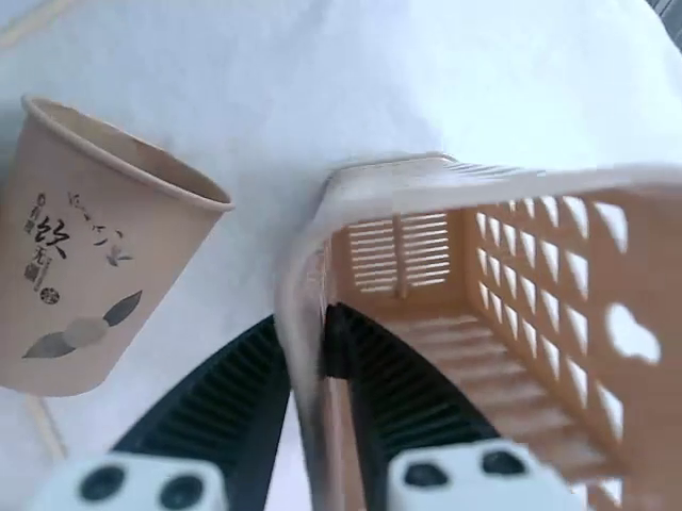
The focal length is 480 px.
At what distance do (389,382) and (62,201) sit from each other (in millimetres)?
113

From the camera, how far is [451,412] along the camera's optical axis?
0.091m

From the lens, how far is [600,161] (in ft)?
0.949

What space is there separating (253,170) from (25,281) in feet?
0.343

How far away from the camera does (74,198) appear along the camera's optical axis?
0.474 ft

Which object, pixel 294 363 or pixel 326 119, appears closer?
pixel 294 363

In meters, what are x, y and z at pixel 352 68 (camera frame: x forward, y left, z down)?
(0.233, -0.001, -0.091)

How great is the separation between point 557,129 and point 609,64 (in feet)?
0.169

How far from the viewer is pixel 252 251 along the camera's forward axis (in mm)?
229

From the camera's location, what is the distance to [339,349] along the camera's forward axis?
0.120 m

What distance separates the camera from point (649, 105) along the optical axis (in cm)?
29.6

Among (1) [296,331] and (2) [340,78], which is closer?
(1) [296,331]

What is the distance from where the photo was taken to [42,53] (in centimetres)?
19.0

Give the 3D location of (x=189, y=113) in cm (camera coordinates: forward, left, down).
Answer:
(21.1, 7.1, -6.2)

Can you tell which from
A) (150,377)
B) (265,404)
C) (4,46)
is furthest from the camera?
(150,377)

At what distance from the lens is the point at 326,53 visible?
0.747 feet

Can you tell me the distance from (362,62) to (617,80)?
0.528 ft

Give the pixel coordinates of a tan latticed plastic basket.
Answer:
(512, 266)
